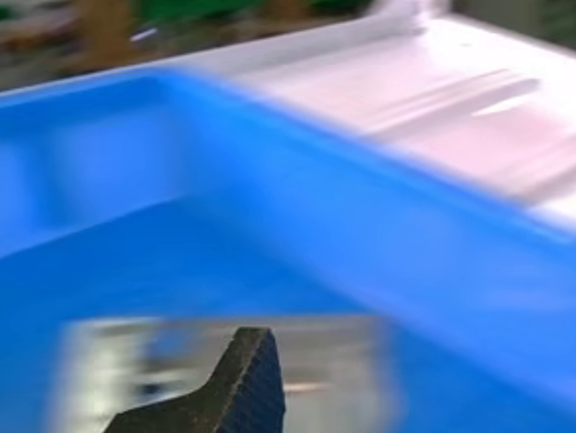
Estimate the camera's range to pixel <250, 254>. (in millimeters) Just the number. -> 510
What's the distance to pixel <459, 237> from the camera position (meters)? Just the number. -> 0.401
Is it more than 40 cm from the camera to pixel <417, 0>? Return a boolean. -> true
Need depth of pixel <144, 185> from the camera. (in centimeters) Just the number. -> 55.6
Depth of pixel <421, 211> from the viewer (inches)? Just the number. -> 16.4
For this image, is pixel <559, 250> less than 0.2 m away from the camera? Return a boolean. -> false
